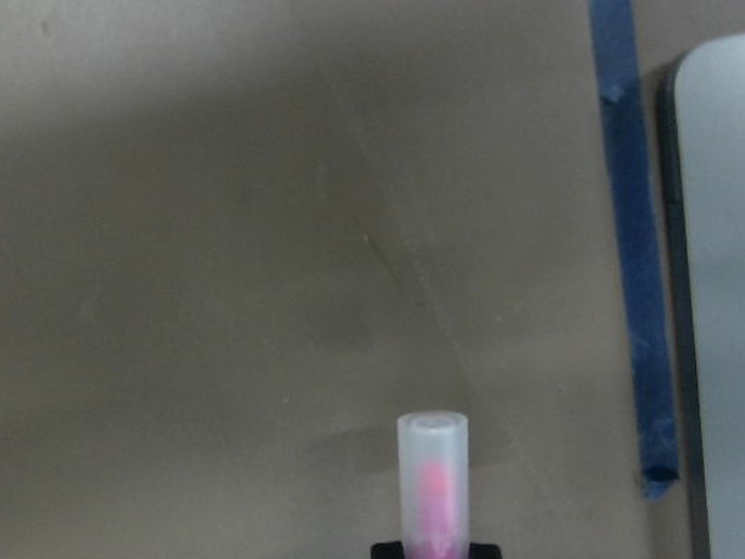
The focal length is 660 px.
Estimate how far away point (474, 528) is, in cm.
17.6
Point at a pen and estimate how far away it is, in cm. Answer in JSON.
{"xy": [431, 436], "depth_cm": 14.7}
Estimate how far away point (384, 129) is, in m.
0.15
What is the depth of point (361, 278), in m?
0.16
